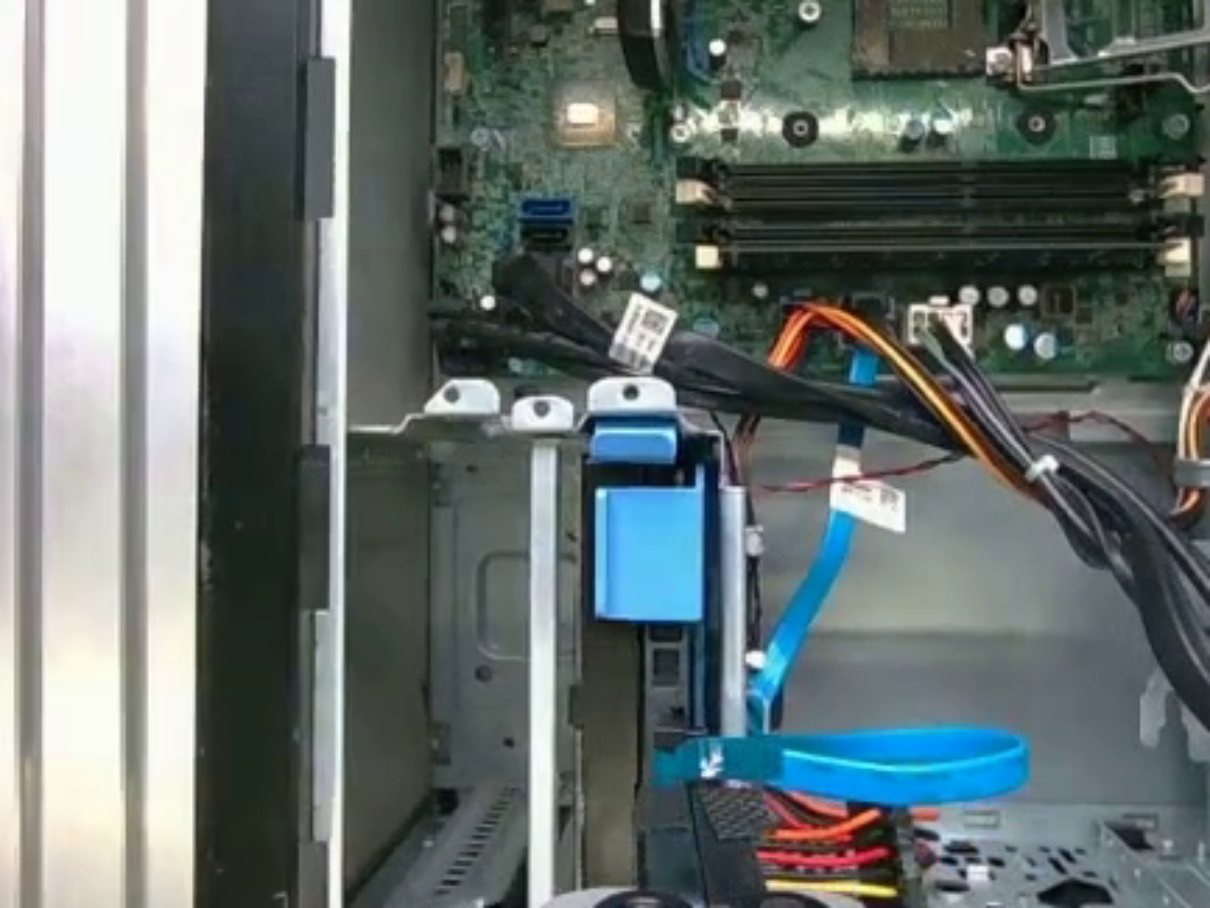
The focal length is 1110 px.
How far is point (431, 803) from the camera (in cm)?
36.8
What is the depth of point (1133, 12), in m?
0.349
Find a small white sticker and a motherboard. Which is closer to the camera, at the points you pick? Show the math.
Small white sticker: at (644, 331), depth ≈ 29.0 cm
Motherboard: at (806, 1), depth ≈ 35.8 cm
Compare the depths: 29.0 < 35.8
Answer: small white sticker
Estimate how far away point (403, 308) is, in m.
0.324
